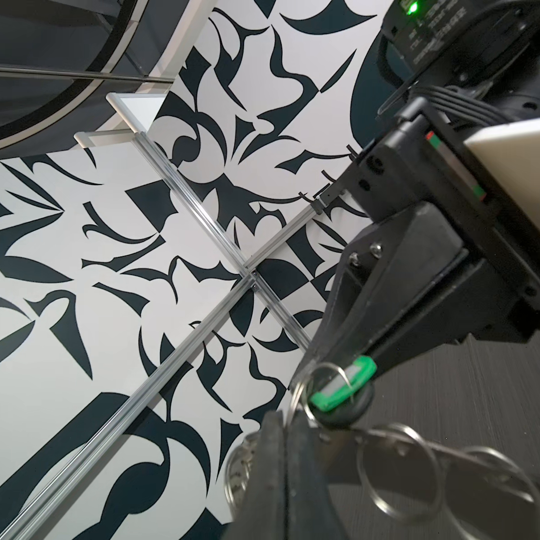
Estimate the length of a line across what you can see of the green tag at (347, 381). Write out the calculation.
Physical size ≈ 2.4 cm
Edges: (316, 407), (373, 361)
Size in the image = √((373 - 316)² + (407 - 361)²) = 73 px
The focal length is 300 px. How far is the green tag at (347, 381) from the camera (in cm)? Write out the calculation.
Distance from the camera = focal length × physical size / size in the image = 300 × 2.4 / 73 = 9.9 cm
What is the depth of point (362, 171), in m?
0.13
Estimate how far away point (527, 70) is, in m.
0.14
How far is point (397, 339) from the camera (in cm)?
10.4
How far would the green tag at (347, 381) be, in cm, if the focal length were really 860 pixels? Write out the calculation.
Distance from the camera = focal length × physical size / size in the image = 860 × 2.4 / 73 = 28.3 cm
